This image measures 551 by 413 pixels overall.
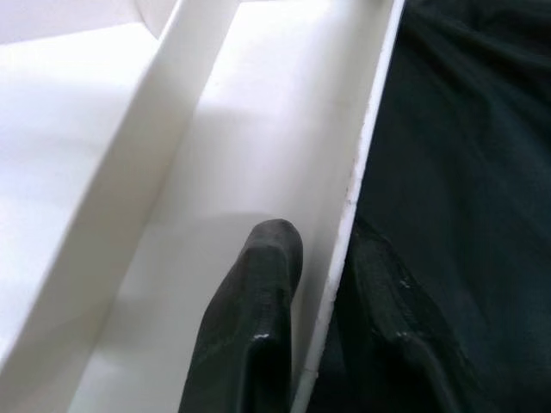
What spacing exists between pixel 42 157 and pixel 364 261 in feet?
0.54

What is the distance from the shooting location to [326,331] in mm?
70

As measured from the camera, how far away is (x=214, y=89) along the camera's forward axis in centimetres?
16.4

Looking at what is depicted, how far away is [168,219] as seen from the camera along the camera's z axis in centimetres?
13.8

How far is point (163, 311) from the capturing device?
0.12 metres

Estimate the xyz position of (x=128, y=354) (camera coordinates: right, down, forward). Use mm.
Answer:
(-51, 51, 119)

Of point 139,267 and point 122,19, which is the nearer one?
point 139,267

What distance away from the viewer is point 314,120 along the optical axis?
0.491 feet

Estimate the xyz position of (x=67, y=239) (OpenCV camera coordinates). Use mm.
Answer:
(-56, 9, 93)

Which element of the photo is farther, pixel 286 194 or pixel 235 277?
pixel 286 194

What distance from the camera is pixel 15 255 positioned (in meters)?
0.14

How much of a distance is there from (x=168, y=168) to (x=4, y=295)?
2.99 inches

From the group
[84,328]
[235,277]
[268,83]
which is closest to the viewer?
[235,277]

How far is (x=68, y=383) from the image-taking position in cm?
11.1

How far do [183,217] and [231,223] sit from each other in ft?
0.06

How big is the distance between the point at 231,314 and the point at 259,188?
0.08 metres

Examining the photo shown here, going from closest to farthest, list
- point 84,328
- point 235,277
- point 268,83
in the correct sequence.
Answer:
point 235,277 → point 84,328 → point 268,83

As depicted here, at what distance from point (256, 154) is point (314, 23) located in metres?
0.08

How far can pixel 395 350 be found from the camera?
0.06m

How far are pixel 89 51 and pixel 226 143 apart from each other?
11.1cm

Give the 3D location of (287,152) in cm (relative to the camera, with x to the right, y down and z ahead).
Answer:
(0.4, -2.2, 14.6)

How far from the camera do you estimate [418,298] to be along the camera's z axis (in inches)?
2.49
